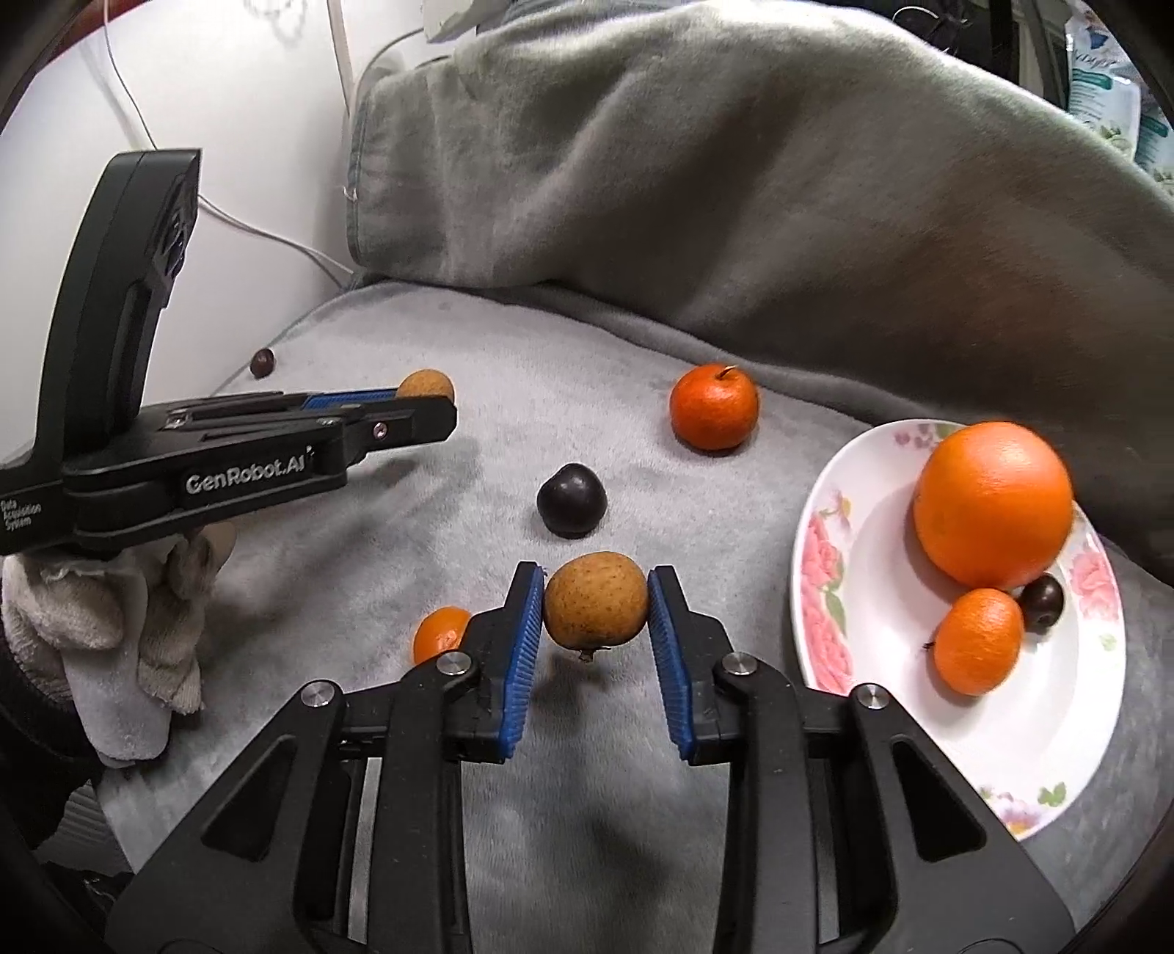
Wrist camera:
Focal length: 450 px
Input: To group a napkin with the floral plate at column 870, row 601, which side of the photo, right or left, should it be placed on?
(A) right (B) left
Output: A
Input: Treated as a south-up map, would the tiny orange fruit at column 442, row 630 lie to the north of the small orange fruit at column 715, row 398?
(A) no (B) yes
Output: B
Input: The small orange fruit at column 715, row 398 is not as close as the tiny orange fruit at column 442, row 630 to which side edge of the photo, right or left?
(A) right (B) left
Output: B
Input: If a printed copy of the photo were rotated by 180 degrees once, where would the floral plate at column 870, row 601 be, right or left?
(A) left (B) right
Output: A
